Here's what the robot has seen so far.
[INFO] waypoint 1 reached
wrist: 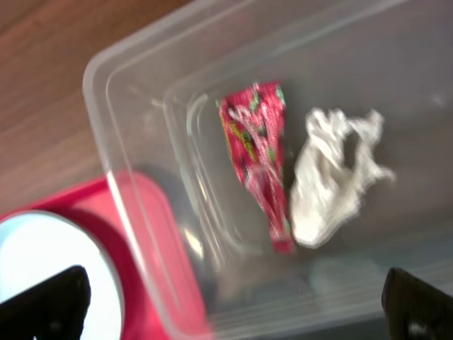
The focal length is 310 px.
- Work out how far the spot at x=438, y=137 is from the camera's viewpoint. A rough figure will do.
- 22 centimetres
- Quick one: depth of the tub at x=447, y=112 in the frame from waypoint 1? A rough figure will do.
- 22 centimetres
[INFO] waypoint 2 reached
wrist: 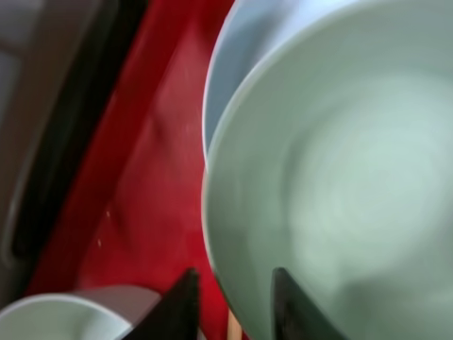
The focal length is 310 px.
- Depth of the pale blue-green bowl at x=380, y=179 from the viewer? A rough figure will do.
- 12 centimetres
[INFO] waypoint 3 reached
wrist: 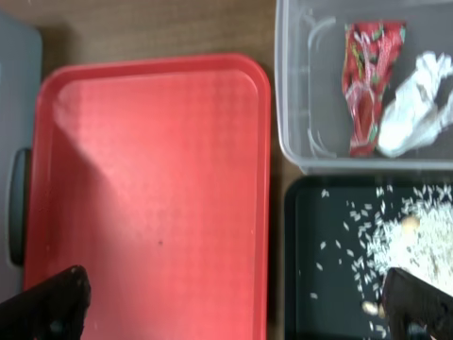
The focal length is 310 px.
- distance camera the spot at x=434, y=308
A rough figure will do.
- 7 centimetres
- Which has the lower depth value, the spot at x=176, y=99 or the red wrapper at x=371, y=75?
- The red wrapper at x=371, y=75
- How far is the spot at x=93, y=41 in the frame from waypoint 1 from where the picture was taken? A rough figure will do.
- 30 centimetres
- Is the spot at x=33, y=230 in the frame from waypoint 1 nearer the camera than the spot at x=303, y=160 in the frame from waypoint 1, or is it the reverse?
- The spot at x=303, y=160 in the frame from waypoint 1
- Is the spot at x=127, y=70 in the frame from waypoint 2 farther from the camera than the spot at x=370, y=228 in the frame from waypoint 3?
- No
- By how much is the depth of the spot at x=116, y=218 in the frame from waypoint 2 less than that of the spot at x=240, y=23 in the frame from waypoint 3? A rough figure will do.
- 18 centimetres
